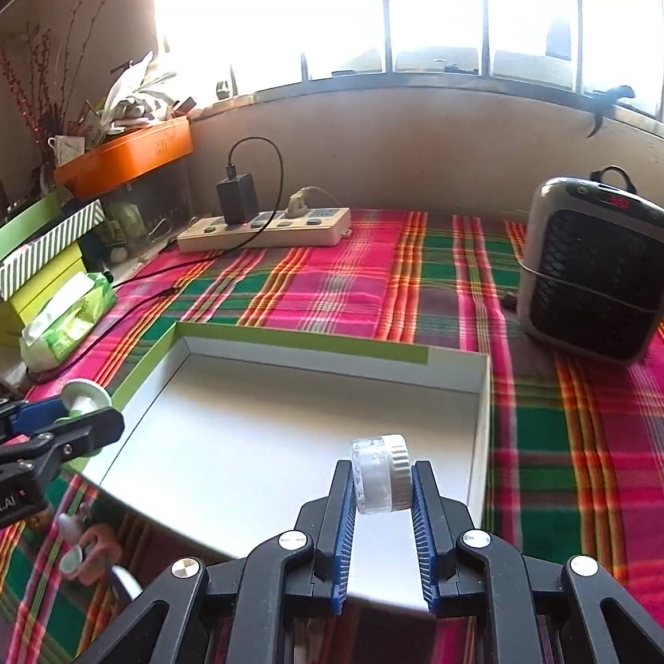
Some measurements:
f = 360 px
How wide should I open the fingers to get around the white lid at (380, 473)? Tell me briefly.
1.8 centimeters or so.
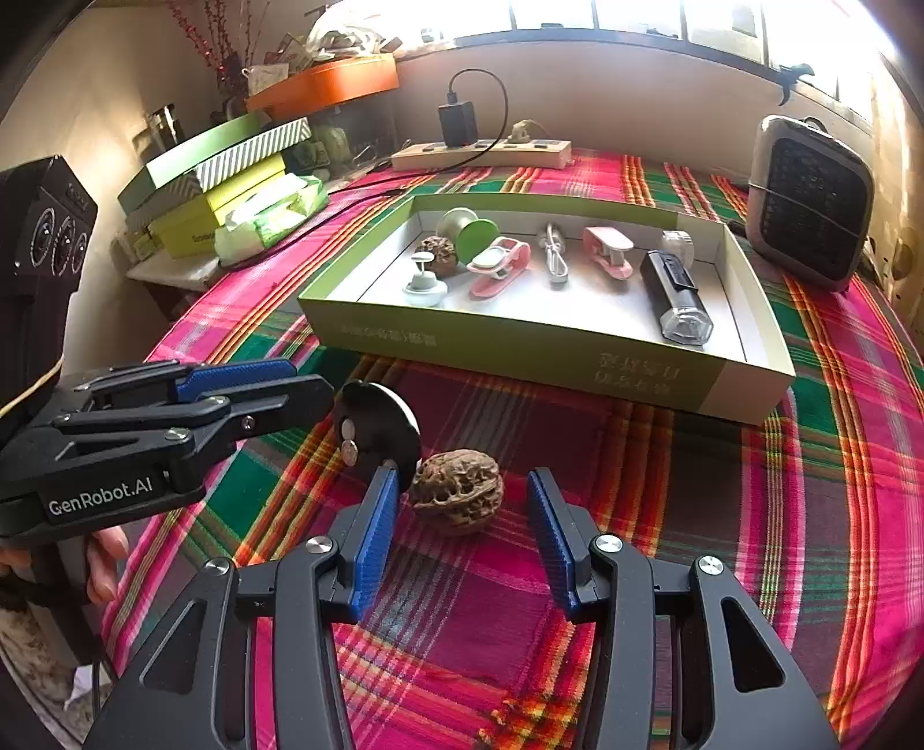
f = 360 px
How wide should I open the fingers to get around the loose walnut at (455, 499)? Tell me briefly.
3.0 centimeters or so.
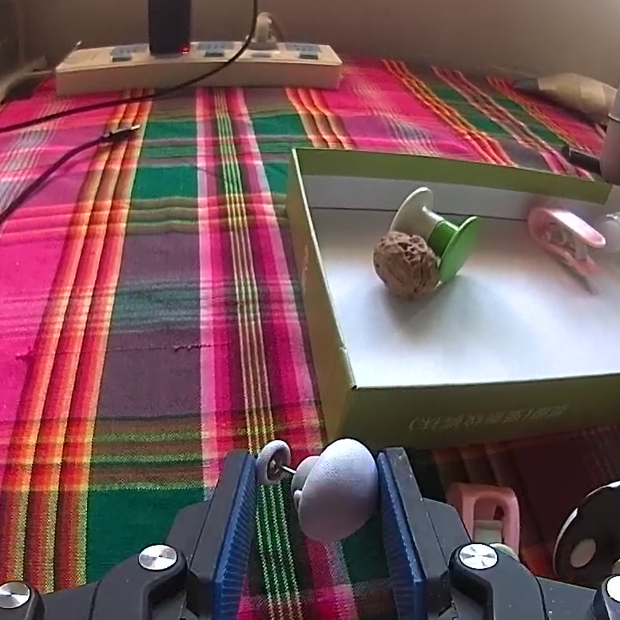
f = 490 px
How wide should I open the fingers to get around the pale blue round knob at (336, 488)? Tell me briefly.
2.0 centimeters or so.
